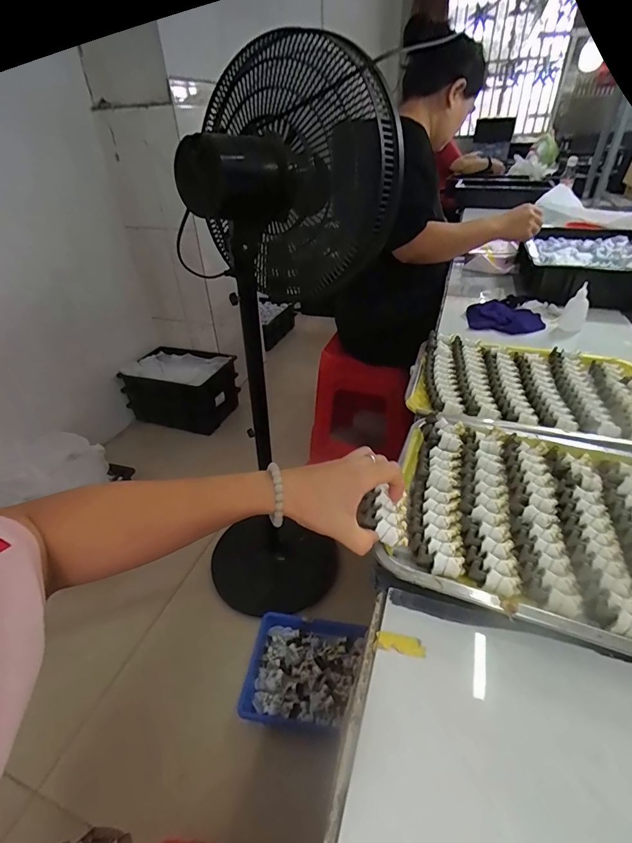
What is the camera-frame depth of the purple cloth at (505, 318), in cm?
88.3
